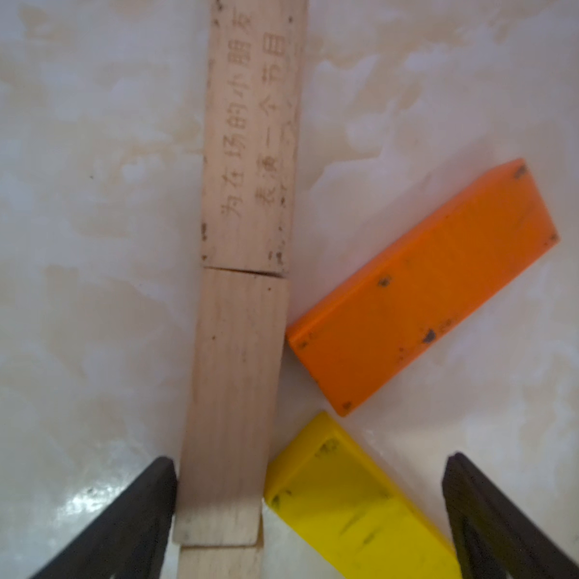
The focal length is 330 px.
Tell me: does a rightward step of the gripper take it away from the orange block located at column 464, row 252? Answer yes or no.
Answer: No.
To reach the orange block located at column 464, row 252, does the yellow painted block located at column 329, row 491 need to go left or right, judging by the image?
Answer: Right.
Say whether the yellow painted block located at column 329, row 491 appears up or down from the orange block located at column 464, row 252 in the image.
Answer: Down.
